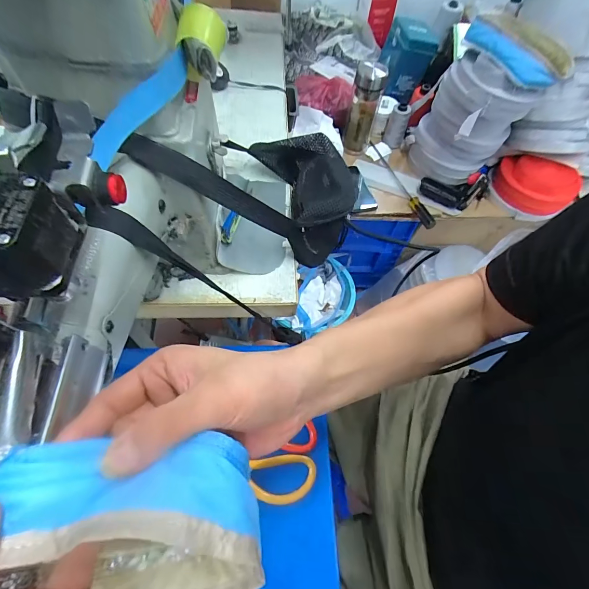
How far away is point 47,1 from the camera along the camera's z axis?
0.726 feet

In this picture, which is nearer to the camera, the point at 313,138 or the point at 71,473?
the point at 71,473

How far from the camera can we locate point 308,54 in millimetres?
1111

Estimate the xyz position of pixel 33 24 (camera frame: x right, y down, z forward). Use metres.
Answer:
(-0.179, -0.185, 0.232)

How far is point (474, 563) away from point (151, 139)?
0.518 metres

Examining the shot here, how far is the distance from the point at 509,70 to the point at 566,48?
203 mm

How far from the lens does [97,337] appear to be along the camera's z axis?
234 mm

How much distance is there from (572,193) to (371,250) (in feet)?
1.675

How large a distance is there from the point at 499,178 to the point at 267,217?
79.0cm

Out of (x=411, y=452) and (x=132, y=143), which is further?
(x=411, y=452)

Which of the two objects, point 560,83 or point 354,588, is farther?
point 560,83

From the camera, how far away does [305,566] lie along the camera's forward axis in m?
0.377

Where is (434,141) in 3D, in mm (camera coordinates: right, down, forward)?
(368, -402, 885)

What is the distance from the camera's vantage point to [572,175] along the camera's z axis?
829 mm

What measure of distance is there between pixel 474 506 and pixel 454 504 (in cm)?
2.1

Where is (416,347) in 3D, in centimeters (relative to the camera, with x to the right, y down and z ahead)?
(10.8, 4.7, 29.9)

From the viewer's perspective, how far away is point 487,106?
0.714 metres

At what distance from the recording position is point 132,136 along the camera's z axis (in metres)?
0.292

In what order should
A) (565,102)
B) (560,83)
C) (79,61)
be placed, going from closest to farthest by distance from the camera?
(79,61) → (560,83) → (565,102)

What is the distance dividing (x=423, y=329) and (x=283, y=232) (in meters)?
0.203

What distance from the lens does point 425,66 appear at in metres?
1.022

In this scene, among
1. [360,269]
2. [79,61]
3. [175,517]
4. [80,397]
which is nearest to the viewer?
[175,517]

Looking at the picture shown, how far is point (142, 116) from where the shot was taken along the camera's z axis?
0.283m
